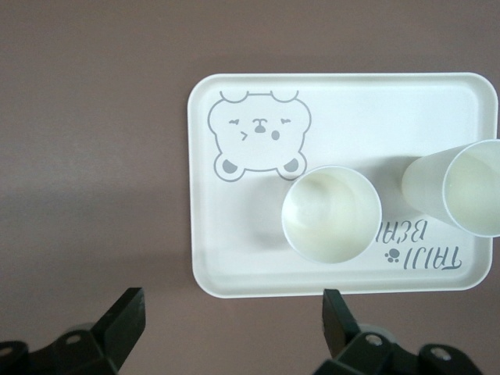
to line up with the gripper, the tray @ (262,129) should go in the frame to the left.
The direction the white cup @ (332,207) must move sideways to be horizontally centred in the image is left.
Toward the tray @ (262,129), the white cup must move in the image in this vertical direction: up.
